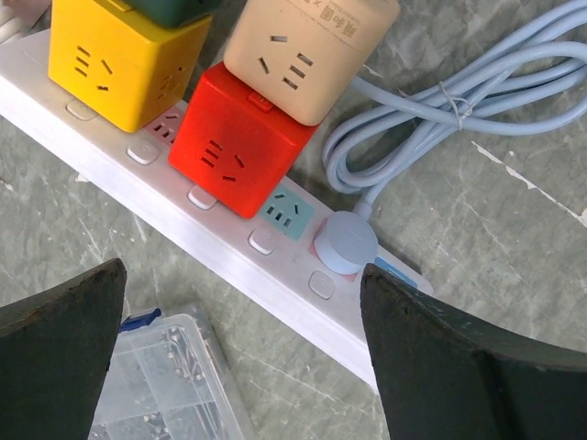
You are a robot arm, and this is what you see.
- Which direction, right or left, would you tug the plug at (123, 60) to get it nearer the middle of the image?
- right
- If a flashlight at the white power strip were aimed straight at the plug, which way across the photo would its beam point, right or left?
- left
